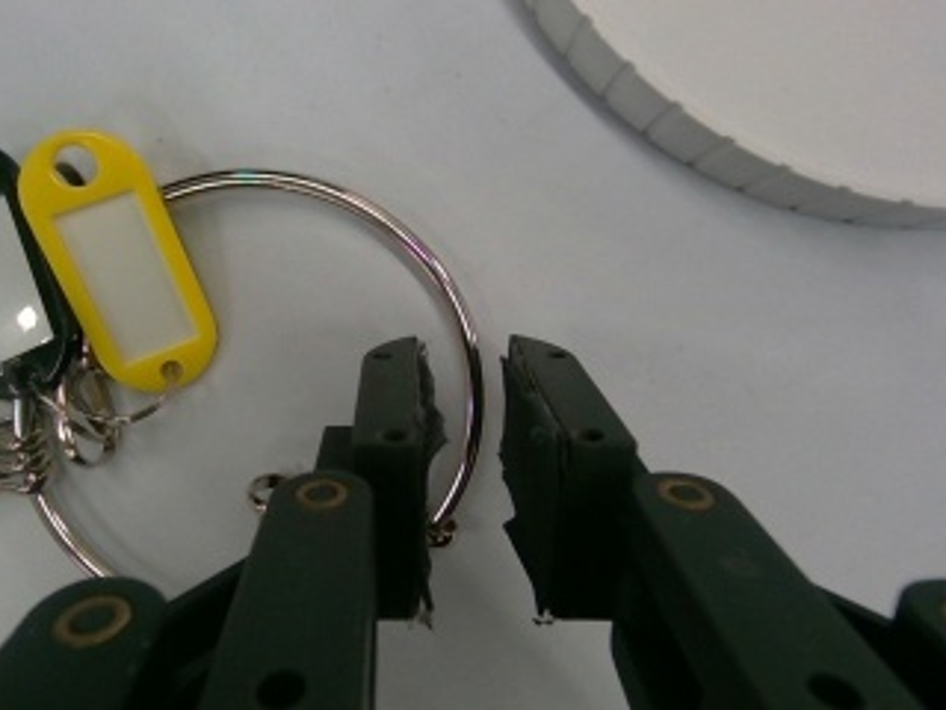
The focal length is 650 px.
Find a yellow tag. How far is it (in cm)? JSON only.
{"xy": [99, 223], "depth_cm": 11.2}
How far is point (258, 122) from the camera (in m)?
0.123
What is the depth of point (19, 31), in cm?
12.4
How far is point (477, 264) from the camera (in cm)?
12.2
